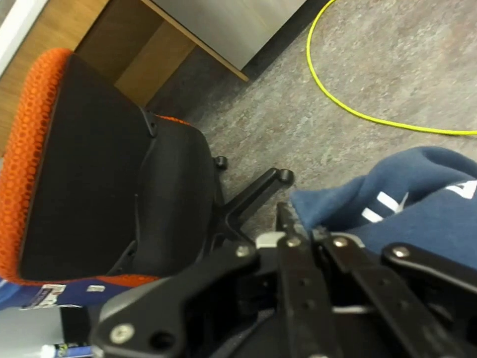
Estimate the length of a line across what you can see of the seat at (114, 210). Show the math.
Actual size ~ 44.0 cm
Opposite edges: (77, 279), (166, 117)
Apparent size = sqrt((166 - 77)**2 + (279 - 117)**2) = 185 px
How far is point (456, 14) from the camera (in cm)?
106.1
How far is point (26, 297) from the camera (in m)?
1.334
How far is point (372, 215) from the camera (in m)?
0.158
